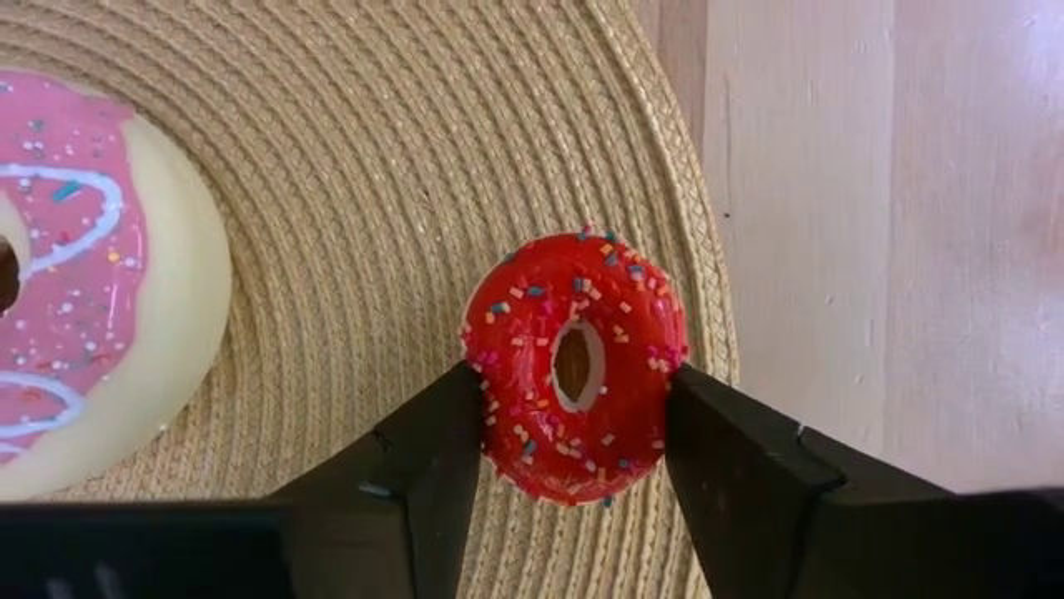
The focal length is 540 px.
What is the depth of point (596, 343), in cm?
10.2
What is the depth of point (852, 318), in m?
0.122
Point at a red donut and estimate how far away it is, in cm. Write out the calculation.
Location: (574, 446)
Endpoints: (554, 237), (607, 496)
Span in pixels = √((607 - 554)² + (496 - 237)²) = 264 px
Real span ≈ 4.8 cm
Depth = focal length × real span / span in pixels = 540 × 4.8 / 264 = 9.8 cm
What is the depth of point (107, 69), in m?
0.121
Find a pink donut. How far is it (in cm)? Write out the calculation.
Location: (68, 323)
Endpoints: (73, 90), (73, 420)
Span in pixels = 420 - 90 = 330 px
Real span ≈ 5.8 cm
Depth = focal length × real span / span in pixels = 540 × 5.8 / 330 = 9.5 cm
